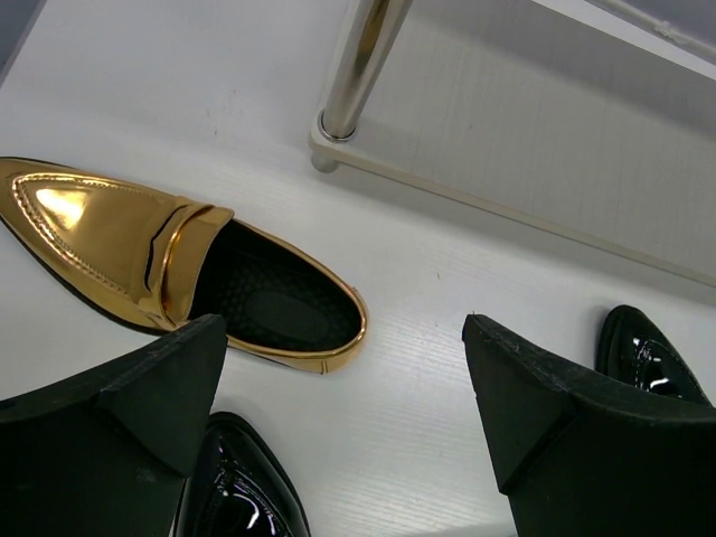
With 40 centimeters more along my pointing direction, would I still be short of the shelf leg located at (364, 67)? nope
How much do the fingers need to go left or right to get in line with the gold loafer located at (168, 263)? 11.6 centimeters to the left
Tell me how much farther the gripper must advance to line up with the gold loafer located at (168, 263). about 9.8 centimeters
